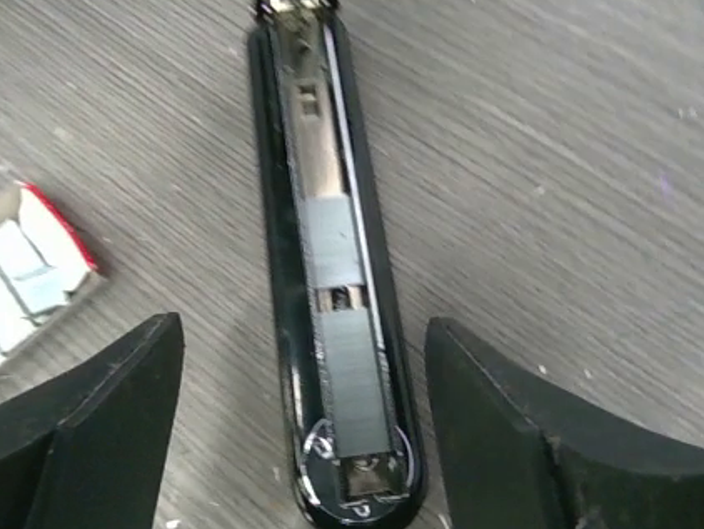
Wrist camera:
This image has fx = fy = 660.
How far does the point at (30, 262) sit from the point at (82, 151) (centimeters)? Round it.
Estimated: 4 centimeters.
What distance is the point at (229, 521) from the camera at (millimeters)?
Its depth is about 182 millimeters.
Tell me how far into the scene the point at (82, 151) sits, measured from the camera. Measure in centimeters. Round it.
About 21 centimeters.
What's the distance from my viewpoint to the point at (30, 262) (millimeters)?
Maybe 194 millimeters.
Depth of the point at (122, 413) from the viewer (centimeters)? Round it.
About 11 centimeters.
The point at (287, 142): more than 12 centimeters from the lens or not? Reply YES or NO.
YES
